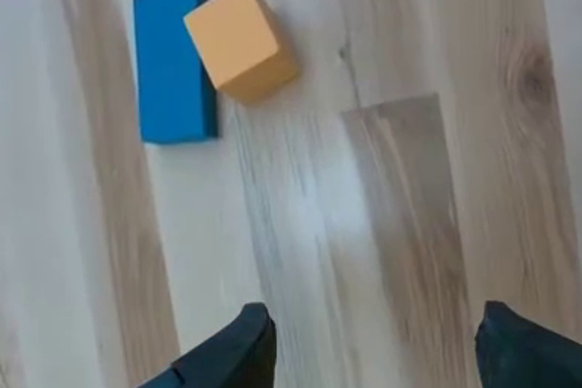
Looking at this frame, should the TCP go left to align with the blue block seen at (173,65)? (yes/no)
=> Yes
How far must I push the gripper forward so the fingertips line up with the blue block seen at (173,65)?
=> Only counting the approach direction, the blue block seen at (173,65) is forward of the fingertip plane by 0.116 metres.
